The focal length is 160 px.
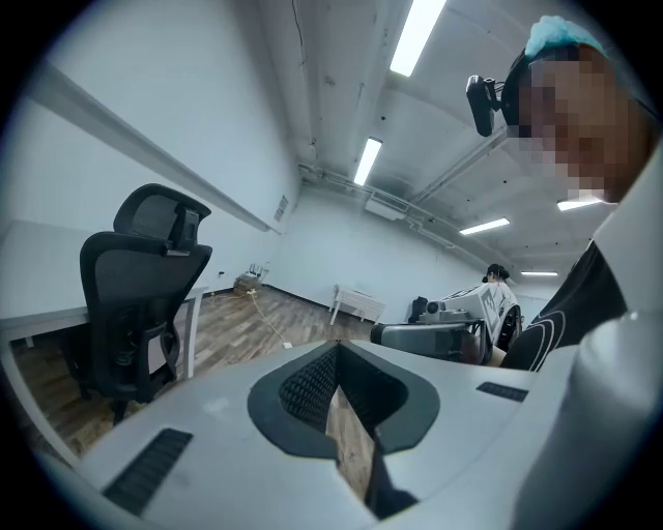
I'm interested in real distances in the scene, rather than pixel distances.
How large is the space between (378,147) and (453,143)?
120.2 cm

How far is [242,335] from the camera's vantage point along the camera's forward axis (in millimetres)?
1533

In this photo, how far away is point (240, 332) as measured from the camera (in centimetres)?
157.2

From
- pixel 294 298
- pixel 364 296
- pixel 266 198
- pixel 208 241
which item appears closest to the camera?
pixel 208 241

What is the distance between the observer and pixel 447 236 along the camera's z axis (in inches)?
136.37

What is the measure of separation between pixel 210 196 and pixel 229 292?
1712mm

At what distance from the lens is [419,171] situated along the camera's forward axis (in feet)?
8.143

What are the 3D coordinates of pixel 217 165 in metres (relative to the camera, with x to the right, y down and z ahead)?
(-1.175, -0.991, 1.201)

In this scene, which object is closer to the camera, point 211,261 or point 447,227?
point 211,261

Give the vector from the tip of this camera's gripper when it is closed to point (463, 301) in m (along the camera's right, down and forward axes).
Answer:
(0.159, -0.004, 0.055)

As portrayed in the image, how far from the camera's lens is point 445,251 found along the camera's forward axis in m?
3.896

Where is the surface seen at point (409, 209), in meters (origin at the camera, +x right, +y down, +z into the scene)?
(1.793, -1.278, 3.393)

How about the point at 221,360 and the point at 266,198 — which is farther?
the point at 266,198

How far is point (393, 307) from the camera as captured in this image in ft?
12.443

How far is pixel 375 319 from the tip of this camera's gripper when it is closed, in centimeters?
396.8

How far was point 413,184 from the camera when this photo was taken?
114.35 inches

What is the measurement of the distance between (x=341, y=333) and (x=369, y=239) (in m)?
2.336

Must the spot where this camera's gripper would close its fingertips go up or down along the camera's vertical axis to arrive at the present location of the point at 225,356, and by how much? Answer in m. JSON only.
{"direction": "down", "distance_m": 0.790}

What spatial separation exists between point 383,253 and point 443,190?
2.002 meters

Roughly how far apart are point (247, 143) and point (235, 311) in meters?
2.206

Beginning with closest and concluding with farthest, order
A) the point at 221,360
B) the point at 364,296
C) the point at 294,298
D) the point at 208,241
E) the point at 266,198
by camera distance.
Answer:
the point at 221,360 → the point at 208,241 → the point at 266,198 → the point at 364,296 → the point at 294,298

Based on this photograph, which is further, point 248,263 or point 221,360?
point 248,263

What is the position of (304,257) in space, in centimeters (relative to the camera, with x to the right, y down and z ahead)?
(-72.9, -14.9, 375.5)

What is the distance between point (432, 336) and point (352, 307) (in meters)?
3.807

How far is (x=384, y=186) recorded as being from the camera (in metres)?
3.348

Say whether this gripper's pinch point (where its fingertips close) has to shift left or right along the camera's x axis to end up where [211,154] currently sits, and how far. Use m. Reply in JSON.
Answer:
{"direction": "left", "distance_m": 1.159}

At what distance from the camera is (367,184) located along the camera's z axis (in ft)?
9.791
